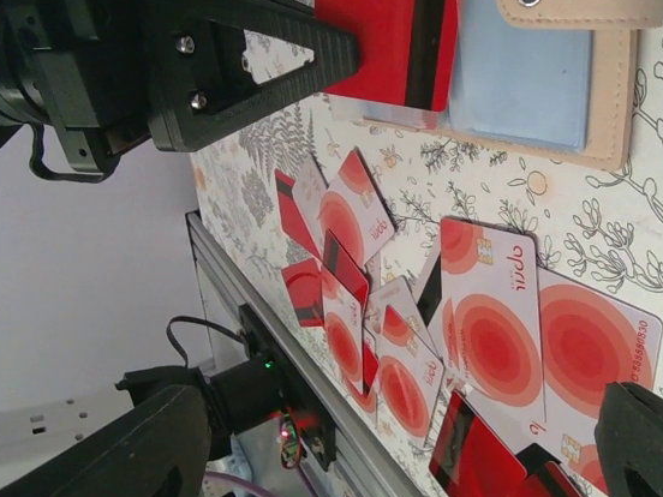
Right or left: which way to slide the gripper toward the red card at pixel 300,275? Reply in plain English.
Left, judging by the image.
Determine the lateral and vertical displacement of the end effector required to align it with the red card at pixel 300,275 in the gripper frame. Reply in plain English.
The in-plane displacement from the gripper axis to the red card at pixel 300,275 amounts to 3.5 inches to the left and 5.6 inches down.
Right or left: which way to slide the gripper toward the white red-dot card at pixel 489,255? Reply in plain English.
Right, judging by the image.
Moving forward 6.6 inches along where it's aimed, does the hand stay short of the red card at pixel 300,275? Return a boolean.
true
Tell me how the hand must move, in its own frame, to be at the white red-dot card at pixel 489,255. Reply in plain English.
Shift 1.3 inches to the right, 1.3 inches down and 4.9 inches forward.
